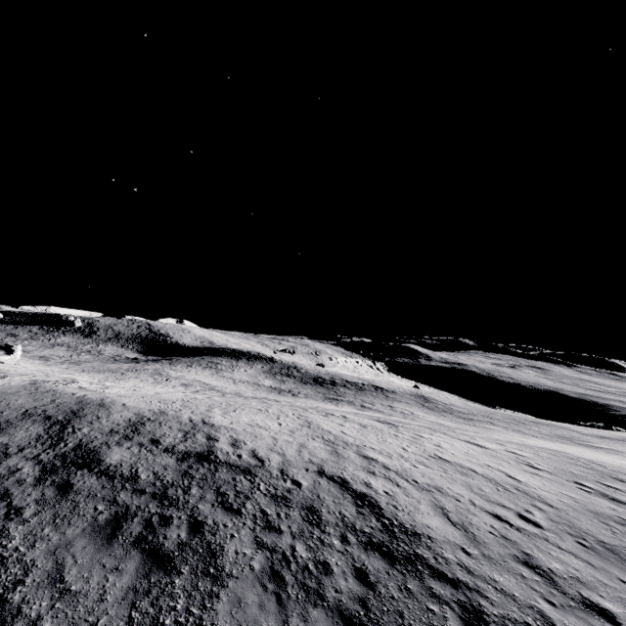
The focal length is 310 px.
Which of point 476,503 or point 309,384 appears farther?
point 309,384

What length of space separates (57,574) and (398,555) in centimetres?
739

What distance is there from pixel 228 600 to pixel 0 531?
18.0 feet

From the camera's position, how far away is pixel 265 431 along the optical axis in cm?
1493

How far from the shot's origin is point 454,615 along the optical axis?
6285 mm

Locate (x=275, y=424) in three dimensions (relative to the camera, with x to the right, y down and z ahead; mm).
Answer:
(-2030, 5985, 16875)

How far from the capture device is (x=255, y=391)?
5009cm

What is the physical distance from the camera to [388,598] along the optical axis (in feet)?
21.4

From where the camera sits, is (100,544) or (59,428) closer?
(100,544)

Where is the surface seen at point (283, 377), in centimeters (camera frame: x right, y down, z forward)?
(-675, 1449, 7081)

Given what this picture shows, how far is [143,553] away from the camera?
22.7 ft

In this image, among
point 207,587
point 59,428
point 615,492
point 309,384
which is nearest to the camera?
point 207,587

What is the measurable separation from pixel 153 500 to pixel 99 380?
32.4 meters

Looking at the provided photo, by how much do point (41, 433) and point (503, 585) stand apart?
1509 cm

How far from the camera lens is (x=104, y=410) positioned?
14.7 metres

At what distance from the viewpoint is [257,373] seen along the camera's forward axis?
70875mm

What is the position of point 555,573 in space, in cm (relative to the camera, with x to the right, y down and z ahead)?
(608, 655, 786)

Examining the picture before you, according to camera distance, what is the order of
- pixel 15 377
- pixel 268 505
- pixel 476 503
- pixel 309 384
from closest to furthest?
pixel 268 505
pixel 476 503
pixel 15 377
pixel 309 384

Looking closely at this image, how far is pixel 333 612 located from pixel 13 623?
5.50m

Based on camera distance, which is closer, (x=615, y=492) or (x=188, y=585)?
(x=188, y=585)

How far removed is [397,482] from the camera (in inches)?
454

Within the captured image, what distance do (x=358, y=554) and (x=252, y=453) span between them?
5.81 meters

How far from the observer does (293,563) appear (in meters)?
7.10
